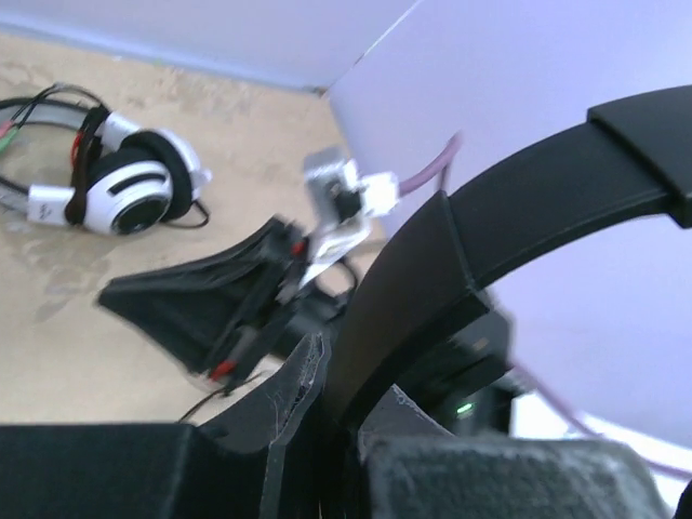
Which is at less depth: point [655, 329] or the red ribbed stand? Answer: I can't see the red ribbed stand here.
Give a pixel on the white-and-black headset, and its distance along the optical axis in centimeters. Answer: [114, 184], 45.4 cm
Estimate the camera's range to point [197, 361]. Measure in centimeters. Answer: 29.8 cm.
